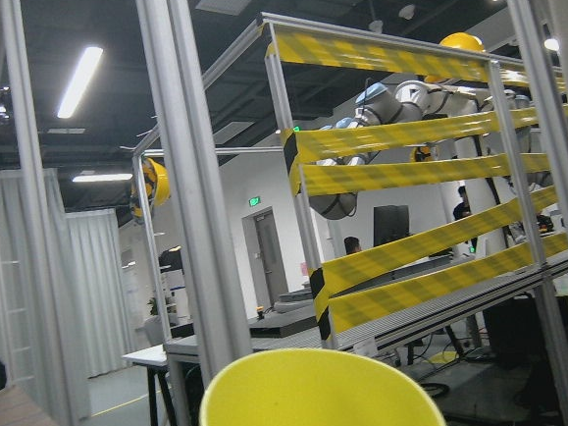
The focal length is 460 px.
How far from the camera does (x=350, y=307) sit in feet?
4.021

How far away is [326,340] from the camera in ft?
3.554

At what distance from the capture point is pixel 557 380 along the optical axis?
1.337m

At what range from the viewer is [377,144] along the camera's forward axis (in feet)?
4.110

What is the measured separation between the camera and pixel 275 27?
104.2 centimetres

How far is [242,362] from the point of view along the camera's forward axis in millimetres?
181

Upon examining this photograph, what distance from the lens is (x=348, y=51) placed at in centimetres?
116.0

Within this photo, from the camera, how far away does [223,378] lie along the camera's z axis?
17.1cm
